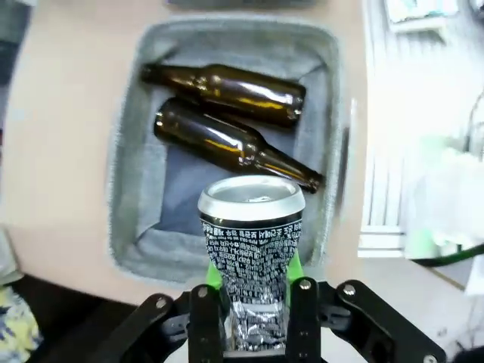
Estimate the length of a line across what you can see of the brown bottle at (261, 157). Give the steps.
True size ≈ 20.3 cm
Opposite edges: (157, 115), (321, 182)
Size in pixels = √((321 − 157)² + (182 − 115)²) = 177 px
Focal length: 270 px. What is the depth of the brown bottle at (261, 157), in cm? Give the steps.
Distance = focal length × true size / size in pixels = 270 × 20.3 / 177 = 31.0 cm
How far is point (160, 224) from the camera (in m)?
0.337
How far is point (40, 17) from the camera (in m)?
0.347
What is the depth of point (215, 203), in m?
0.114
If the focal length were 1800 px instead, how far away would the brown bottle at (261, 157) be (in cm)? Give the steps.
Distance = focal length × true size / size in pixels = 1800 × 20.3 / 177 = 206.4 cm
